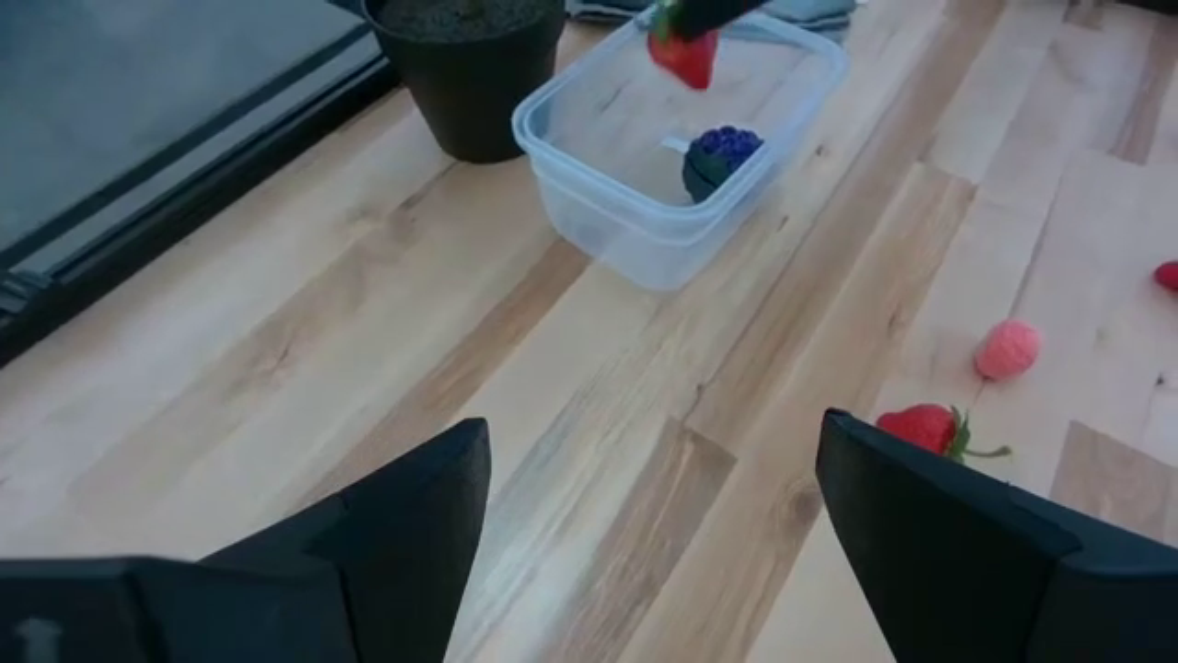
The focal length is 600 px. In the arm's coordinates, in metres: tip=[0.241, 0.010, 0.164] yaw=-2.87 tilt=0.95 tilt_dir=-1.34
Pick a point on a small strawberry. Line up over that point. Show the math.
Small strawberry: at (930, 426)
Going straight down, the gripper lands at: (601, 614)
Offset right in the image ≈ 0.153 m
Offset up in the image ≈ 0.075 m
Image right, in the arm's axes = (cos(yaw), sin(yaw)) = (cos(-2.87), sin(-2.87)) = (-0.963, -0.268)
Image up, in the arm's axes = (-sin(yaw), cos(yaw)) = (0.268, -0.963)
Move = offset right * image right + offset up * image up = 0.153 * (-0.963, -0.268) + 0.075 * (0.268, -0.963) = (-0.127, -0.113) m
Target = tip + move = (0.241, 0.010) + (-0.127, -0.113) = (0.114, -0.103) m
Length of the move = sqrt((-0.127)^2 + (-0.113)^2) = 0.170 m
Already lined up (within 0.02 m)? 0.170 >= 0.02, so no
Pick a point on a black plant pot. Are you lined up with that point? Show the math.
Black plant pot: at (472, 65)
Going straight down, the gripper lands at: (601, 614)
Offset right in the image ≈ -0.073 m
Offset up in the image ≈ 0.266 m
Image right, in the arm's axes = (cos(yaw), sin(yaw)) = (cos(-2.87), sin(-2.87)) = (-0.963, -0.268)
Image up, in the arm's axes = (-sin(yaw), cos(yaw)) = (0.268, -0.963)
Move = offset right * image right + offset up * image up = -0.073 * (-0.963, -0.268) + 0.266 * (0.268, -0.963) = (0.142, -0.237) m
Target = tip + move = (0.241, 0.010) + (0.142, -0.237) = (0.383, -0.227) m
Length of the move = sqrt(0.142^2 + (-0.237)^2) = 0.276 m
Lined up (within 0.02 m)? 0.276 >= 0.02, so no
